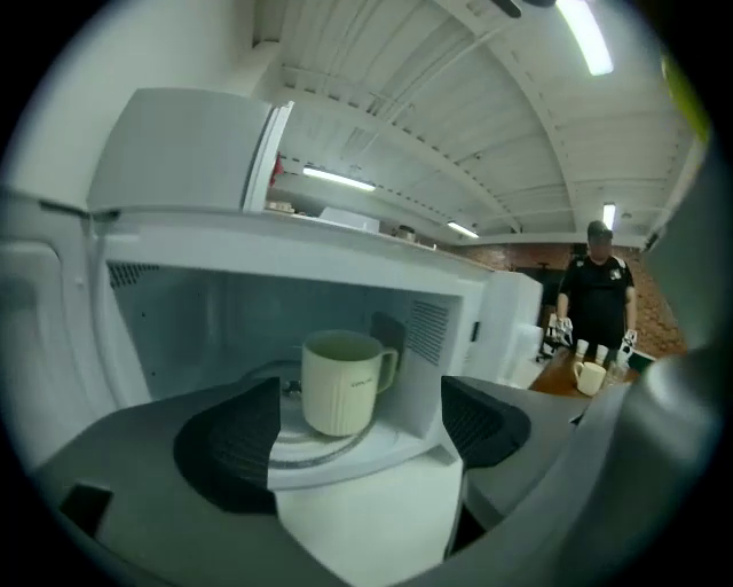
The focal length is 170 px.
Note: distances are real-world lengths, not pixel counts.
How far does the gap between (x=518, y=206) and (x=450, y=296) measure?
14.458 feet

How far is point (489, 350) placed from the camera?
0.501 ft

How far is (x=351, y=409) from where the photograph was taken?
0.15m

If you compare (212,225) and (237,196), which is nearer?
(212,225)

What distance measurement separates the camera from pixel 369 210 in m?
3.77

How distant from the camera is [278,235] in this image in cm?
8.5

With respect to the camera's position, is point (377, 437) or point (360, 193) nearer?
point (377, 437)

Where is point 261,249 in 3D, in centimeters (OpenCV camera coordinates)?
(-5.7, -2.4, 8.3)

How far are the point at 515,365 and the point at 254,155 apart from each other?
680 millimetres

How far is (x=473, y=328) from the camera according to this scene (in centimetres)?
16.3

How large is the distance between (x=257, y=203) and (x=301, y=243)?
1.419 feet

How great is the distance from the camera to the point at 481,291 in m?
0.16

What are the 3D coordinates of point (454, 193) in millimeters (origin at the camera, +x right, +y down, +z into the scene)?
(1740, -2028, 2977)

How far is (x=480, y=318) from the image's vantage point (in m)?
0.16

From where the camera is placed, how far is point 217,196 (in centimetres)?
31.7

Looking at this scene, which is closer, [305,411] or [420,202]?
[305,411]

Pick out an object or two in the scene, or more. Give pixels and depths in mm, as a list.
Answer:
- white microwave (288, 247): 88 mm
- cream ribbed cup (345, 382): 149 mm

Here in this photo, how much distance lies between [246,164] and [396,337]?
0.55 metres
